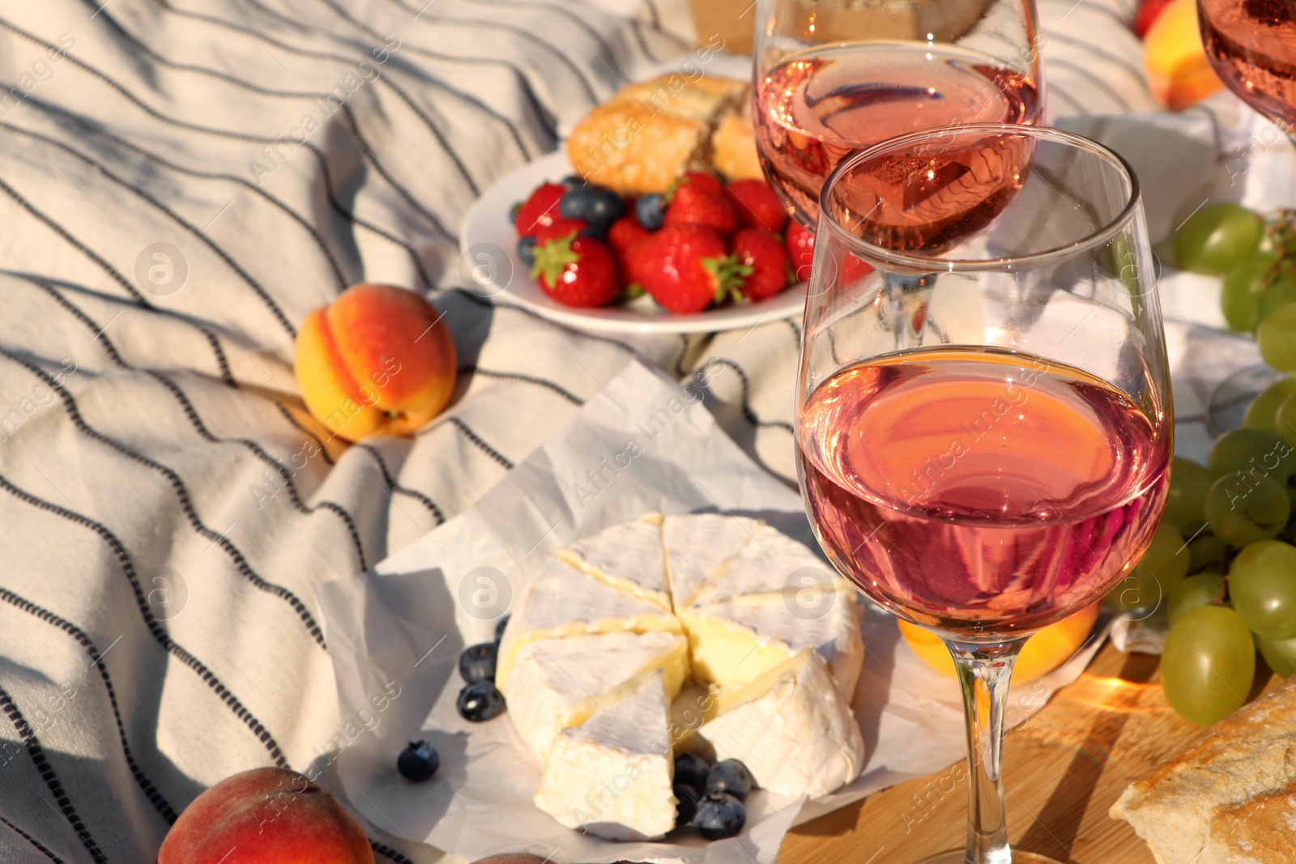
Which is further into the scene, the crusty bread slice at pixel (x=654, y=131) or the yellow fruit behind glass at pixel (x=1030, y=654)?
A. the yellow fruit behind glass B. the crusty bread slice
B
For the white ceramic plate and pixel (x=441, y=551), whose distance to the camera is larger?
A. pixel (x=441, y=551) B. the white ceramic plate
B
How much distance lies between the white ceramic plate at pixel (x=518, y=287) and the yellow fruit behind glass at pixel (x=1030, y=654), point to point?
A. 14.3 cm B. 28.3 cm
B
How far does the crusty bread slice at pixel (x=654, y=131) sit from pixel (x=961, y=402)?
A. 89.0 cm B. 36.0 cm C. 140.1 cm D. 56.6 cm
B
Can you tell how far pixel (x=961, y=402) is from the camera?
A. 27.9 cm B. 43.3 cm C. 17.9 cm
B
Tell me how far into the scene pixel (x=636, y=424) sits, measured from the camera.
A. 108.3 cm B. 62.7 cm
B
